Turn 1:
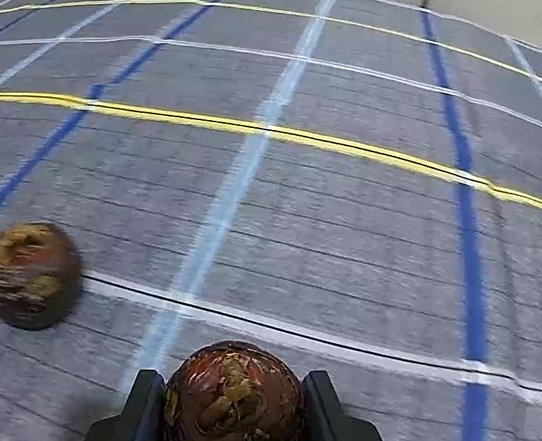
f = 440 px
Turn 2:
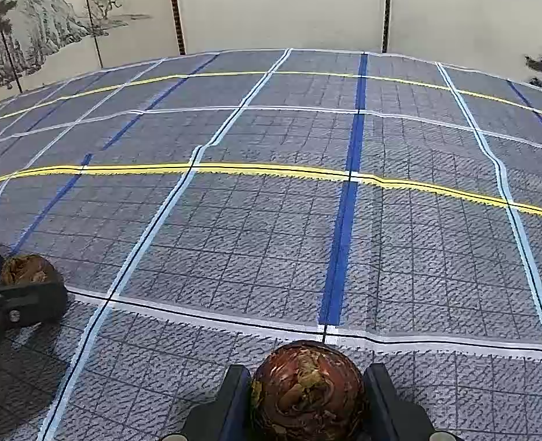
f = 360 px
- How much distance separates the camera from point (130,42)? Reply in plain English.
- About 93.5 centimeters from the camera.
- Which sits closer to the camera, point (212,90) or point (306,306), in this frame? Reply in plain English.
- Looks like point (306,306).
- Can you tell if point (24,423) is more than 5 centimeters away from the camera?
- yes
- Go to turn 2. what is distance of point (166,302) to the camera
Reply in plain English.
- Roughly 15.3 centimeters.
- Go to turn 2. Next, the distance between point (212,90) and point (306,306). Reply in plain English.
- Best guess: 29.1 centimeters.
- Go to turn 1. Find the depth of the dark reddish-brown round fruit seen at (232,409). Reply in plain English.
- The camera is 9.4 centimeters from the dark reddish-brown round fruit seen at (232,409).
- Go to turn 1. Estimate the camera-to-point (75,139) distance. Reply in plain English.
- Maybe 21.2 centimeters.
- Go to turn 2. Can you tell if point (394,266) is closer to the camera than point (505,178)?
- yes
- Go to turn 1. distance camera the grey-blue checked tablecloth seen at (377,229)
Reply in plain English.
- The depth is 17.7 centimeters.
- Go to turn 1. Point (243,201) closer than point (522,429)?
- no
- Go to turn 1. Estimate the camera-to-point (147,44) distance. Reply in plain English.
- Roughly 30.8 centimeters.
